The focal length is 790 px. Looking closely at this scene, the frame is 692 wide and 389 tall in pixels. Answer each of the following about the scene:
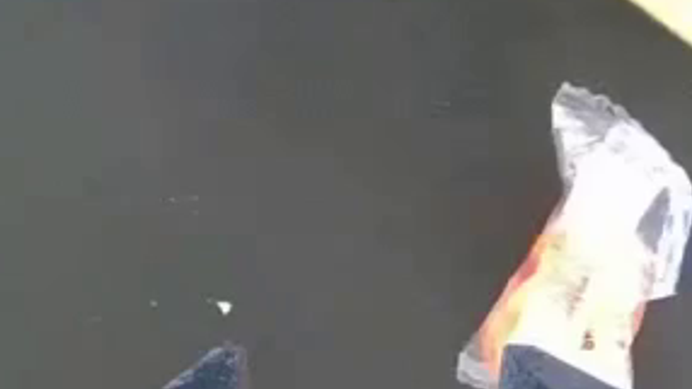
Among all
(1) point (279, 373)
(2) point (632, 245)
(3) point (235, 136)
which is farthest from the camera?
(1) point (279, 373)

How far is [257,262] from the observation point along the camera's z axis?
162 mm

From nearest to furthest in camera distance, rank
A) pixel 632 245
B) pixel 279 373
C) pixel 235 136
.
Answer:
pixel 632 245, pixel 235 136, pixel 279 373

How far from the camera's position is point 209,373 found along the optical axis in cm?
9.2

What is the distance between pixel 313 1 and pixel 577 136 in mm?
50

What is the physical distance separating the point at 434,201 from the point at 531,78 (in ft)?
0.095

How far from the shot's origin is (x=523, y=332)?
0.448 feet

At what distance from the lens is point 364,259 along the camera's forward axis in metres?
0.159

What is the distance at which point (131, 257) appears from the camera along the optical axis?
0.166 metres

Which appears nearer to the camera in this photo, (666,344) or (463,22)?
(463,22)

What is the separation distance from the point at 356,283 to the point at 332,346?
0.018 metres

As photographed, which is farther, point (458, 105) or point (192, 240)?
point (192, 240)

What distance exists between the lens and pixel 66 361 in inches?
7.16

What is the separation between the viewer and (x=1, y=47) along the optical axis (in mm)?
147

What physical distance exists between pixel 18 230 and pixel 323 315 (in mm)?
68

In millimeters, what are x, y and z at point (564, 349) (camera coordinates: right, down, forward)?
(37, 26, 133)

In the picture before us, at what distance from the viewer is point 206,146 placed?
0.496 ft

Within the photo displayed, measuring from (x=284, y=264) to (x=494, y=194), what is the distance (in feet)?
0.147

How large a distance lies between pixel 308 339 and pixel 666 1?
95mm

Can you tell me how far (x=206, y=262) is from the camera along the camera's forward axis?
0.537 feet

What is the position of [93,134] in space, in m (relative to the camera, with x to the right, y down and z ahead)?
(-0.050, -0.012, 0.153)

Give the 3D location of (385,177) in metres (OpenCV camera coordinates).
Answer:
(0.007, -0.003, 0.150)
